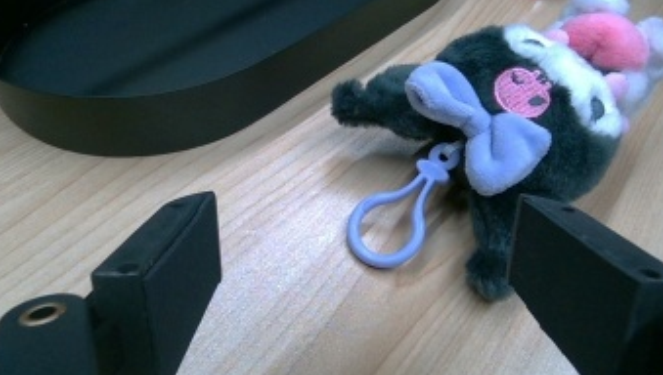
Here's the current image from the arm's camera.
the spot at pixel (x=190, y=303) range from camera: 8.0 centimetres
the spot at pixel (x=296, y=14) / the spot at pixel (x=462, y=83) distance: 13.7 centimetres
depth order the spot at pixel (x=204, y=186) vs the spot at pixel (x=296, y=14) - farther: the spot at pixel (x=296, y=14)
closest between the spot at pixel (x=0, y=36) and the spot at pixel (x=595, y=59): the spot at pixel (x=595, y=59)
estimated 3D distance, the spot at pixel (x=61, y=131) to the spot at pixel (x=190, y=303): 12.4 centimetres
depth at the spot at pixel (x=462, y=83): 14.4 centimetres
